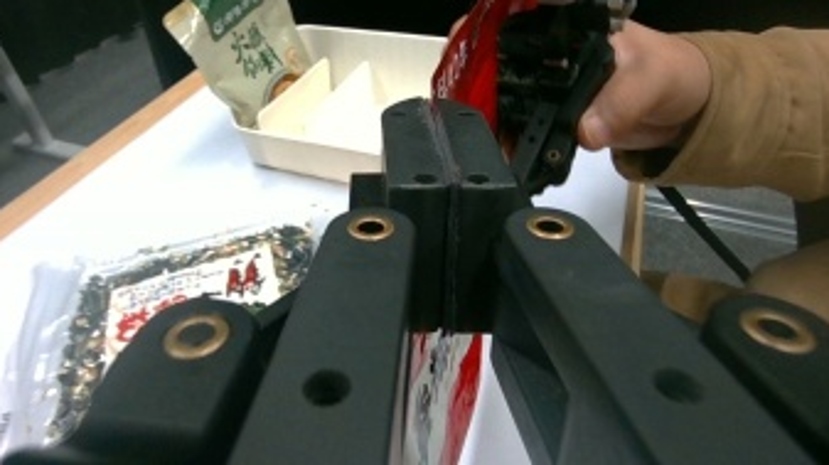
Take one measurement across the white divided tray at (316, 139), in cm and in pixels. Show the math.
True span: about 16.7 cm
Opposite edges: (289, 170), (380, 33)
Span in pixels = sqrt((380 - 289)^2 + (170 - 33)^2) = 164 px
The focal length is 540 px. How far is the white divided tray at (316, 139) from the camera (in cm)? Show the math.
Distance = focal length * true span / span in pixels = 540 * 16.7 / 164 = 55.0 cm
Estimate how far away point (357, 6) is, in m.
1.10
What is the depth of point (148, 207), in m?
0.49
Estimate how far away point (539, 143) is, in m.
0.23
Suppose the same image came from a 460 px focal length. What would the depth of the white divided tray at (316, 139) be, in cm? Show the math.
Distance = focal length * true span / span in pixels = 460 * 16.7 / 164 = 46.8 cm
